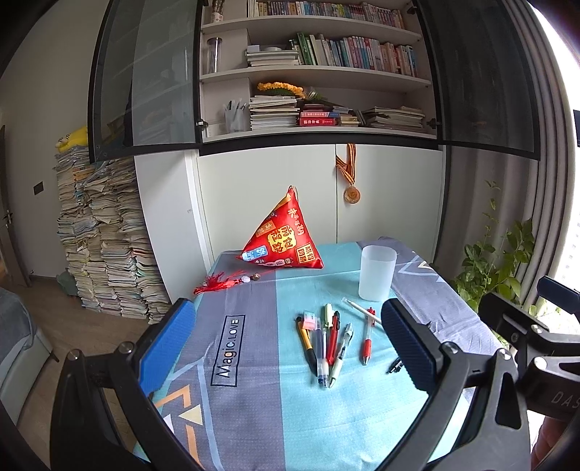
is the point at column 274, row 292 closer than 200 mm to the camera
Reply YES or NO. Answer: NO
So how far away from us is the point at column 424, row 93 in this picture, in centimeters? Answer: I'd say 75.3 cm.
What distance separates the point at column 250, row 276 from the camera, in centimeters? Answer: Maybe 53.6 cm.
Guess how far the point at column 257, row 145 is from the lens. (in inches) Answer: Roughly 30.3 in.
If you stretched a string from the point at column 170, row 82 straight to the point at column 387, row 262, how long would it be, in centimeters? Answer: About 78.7 cm apart.
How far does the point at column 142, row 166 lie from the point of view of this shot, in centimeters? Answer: It's about 67.9 cm away.
